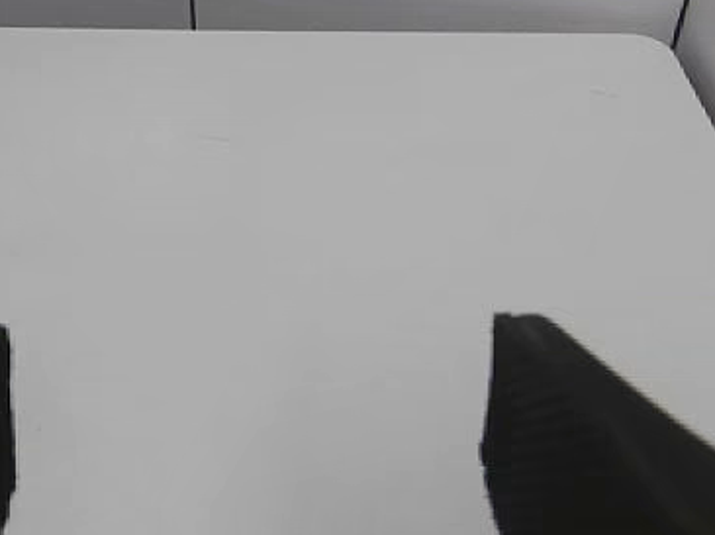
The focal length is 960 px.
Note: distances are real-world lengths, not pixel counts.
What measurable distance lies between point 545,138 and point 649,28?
0.19m

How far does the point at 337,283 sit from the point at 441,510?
0.483ft

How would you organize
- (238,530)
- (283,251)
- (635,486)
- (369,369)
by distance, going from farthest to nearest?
(283,251) → (369,369) → (238,530) → (635,486)

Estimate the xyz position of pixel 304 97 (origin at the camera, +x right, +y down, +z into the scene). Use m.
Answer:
(-0.037, -0.121, 0.678)

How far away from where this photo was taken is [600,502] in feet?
0.30

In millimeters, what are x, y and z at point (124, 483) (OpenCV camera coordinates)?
(-106, 98, 440)

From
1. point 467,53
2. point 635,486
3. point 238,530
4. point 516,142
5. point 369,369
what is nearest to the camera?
point 635,486

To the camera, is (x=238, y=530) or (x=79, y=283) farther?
(x=79, y=283)

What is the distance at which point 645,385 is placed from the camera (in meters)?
0.50

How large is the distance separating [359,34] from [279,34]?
6.3 cm

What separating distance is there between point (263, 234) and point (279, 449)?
152 millimetres

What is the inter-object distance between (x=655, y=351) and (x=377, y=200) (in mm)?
180

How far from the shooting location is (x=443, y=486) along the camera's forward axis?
1.478 ft

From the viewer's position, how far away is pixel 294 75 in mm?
696

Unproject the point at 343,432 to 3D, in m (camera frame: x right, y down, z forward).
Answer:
(-0.007, 0.078, 0.469)

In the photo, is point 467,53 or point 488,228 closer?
point 488,228

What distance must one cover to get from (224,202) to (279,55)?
7.00 inches

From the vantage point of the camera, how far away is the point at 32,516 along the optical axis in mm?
424

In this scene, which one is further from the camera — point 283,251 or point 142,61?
point 142,61

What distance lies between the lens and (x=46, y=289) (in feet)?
1.73

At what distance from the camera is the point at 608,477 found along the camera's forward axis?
9.1 centimetres

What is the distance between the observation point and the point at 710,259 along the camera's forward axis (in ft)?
1.88

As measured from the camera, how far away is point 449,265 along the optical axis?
1.827 ft
